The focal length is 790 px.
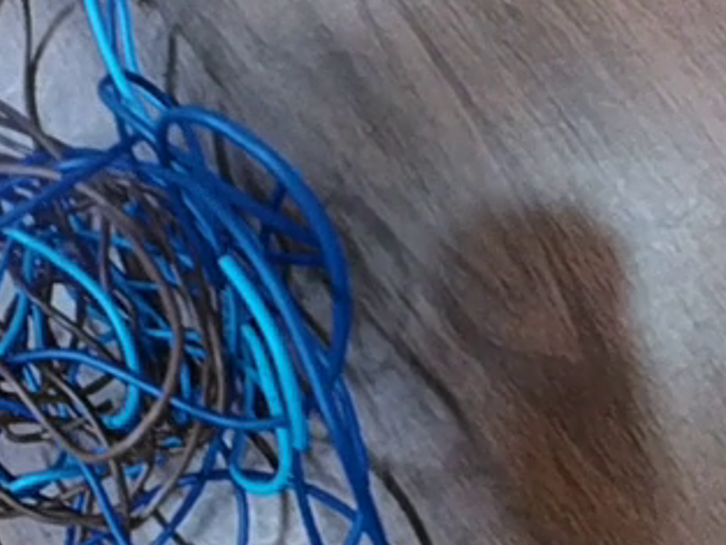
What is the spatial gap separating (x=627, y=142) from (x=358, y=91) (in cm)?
5.3

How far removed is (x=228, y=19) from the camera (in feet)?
0.527

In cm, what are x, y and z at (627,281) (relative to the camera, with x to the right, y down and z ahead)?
(4.8, 0.2, 13.8)

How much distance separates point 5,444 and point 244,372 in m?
0.072

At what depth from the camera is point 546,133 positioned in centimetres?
14.3

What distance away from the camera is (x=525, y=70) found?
0.472 ft

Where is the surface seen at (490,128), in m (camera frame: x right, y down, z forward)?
(0.024, -0.027, 0.146)

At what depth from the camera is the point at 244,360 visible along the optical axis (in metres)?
0.138

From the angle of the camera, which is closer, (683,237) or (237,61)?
(683,237)

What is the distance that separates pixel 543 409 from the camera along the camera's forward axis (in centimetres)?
14.2

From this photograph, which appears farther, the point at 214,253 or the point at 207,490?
the point at 207,490

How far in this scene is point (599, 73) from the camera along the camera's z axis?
140 millimetres

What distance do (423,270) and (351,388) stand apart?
27 mm

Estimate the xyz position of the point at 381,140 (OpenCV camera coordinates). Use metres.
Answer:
(0.004, -0.026, 0.151)

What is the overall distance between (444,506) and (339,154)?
71 millimetres

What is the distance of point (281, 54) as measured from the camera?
6.18 inches

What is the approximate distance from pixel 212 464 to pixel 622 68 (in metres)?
0.105

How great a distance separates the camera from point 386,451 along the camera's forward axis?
0.150 metres

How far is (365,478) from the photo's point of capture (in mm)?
141

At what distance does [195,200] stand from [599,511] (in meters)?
0.092

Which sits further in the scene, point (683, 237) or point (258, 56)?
point (258, 56)
